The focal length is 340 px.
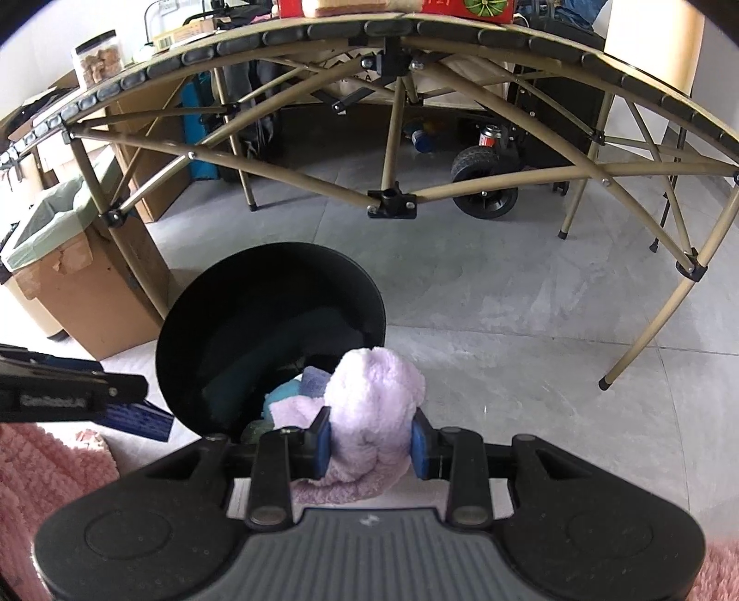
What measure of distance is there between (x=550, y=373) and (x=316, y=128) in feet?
3.992

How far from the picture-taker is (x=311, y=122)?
1.214 m

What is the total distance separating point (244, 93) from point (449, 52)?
2.166 feet

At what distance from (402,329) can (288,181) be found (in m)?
0.370

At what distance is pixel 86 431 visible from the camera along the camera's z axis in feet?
1.442

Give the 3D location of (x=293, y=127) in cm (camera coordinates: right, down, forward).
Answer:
(-32.0, -84.1, 119.7)

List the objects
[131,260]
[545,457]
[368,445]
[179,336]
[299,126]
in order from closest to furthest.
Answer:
[545,457] < [368,445] < [179,336] < [131,260] < [299,126]

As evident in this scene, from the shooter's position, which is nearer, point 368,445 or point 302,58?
point 368,445

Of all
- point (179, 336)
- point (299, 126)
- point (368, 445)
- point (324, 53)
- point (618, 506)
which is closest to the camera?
point (618, 506)

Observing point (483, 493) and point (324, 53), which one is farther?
point (324, 53)

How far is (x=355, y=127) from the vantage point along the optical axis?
1.168 meters

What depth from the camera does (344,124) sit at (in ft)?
3.904

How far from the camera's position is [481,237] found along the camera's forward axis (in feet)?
2.506

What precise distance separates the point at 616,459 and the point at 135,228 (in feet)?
3.346

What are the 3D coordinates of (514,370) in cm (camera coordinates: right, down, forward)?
(25.2, 6.4, 56.6)

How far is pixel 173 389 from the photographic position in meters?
0.276

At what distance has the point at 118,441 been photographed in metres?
0.492

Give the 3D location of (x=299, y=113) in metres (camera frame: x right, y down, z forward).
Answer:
(-0.302, -0.914, 1.192)

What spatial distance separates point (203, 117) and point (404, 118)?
0.721 meters

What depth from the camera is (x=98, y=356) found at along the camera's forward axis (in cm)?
58.1

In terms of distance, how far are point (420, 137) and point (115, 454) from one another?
120.5cm

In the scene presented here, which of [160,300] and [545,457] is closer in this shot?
[545,457]

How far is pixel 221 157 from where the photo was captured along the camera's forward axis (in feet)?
0.942
